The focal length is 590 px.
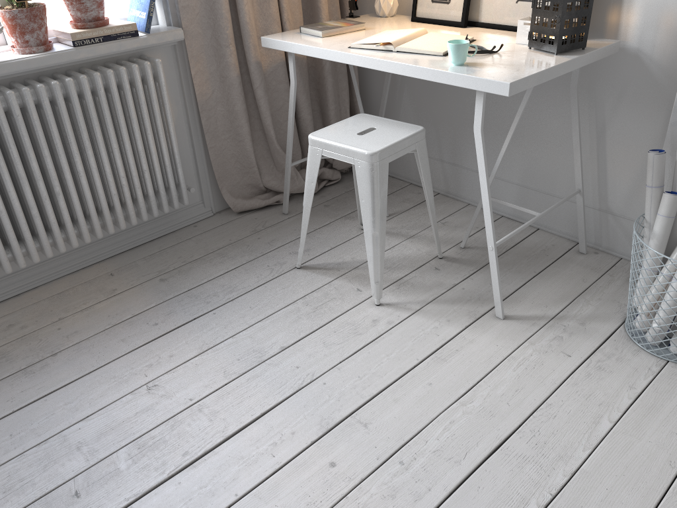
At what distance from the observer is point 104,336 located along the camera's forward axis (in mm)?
1950

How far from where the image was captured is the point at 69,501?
4.62ft

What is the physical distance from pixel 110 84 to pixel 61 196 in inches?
17.0

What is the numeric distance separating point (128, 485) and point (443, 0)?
1.95m

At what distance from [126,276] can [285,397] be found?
3.12 ft

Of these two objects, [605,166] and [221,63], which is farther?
[221,63]

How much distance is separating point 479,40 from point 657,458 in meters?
1.38

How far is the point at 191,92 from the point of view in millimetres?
2410

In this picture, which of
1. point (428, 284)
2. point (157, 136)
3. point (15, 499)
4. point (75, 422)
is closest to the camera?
point (15, 499)

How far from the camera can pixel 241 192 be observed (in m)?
2.69

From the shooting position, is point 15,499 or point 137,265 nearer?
point 15,499

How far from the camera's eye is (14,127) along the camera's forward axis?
76.4 inches

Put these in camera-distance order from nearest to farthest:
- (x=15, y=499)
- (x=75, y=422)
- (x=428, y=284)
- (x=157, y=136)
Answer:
(x=15, y=499) < (x=75, y=422) < (x=428, y=284) < (x=157, y=136)

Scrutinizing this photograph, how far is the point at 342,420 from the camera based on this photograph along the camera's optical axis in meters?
1.59

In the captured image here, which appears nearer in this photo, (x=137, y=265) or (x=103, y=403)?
(x=103, y=403)

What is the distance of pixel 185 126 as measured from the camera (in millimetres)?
2470

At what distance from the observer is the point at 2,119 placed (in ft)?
6.13

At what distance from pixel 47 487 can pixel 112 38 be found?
1472mm

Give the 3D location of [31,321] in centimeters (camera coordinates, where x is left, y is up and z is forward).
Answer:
(107, -24, 204)

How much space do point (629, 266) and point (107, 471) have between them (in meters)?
1.86

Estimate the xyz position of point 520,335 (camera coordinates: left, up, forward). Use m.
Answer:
(-0.58, -0.26, 1.86)

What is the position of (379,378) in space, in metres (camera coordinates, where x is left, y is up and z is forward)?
(-0.12, -0.37, 1.72)

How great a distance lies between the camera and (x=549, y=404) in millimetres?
1603
